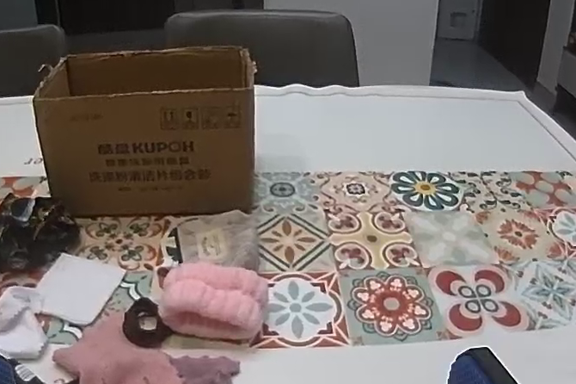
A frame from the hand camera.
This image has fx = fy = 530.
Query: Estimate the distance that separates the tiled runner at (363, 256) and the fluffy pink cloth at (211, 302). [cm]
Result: ~18.6 centimetres
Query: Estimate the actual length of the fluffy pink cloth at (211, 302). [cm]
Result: ~8.9 centimetres
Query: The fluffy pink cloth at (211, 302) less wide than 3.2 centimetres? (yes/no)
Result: no
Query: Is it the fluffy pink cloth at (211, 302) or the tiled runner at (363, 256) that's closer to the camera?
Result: the fluffy pink cloth
